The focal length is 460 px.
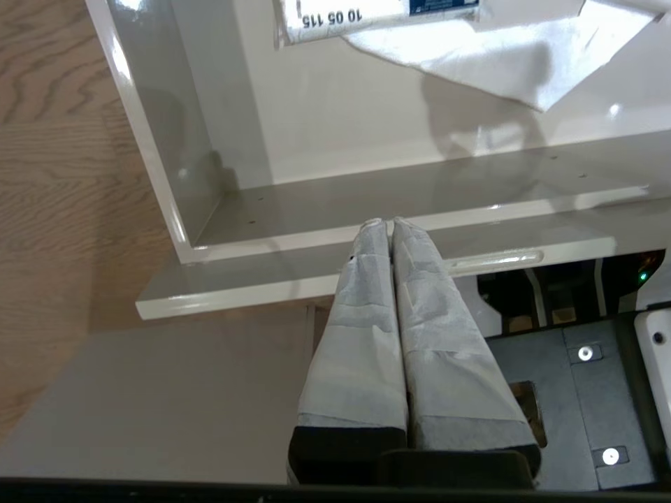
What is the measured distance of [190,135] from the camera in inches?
18.51

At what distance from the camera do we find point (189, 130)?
1.534 ft

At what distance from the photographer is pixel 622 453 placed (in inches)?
15.70

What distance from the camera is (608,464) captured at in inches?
15.67

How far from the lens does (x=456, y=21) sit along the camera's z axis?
468 millimetres

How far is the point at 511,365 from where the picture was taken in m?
0.429

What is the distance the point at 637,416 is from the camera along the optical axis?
407mm
